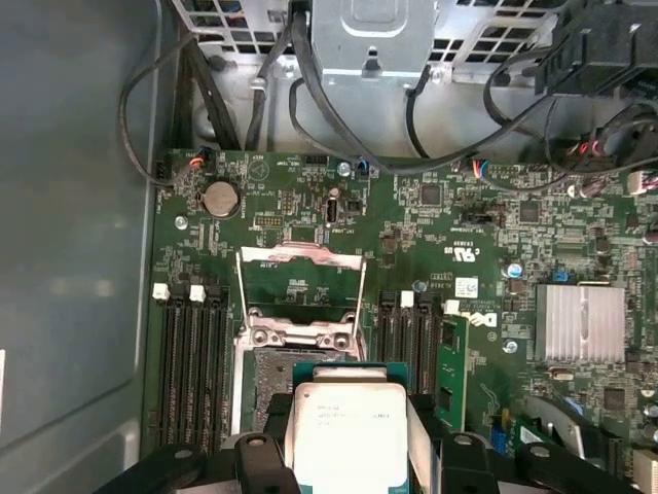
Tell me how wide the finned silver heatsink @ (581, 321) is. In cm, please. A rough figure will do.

Around 5 cm

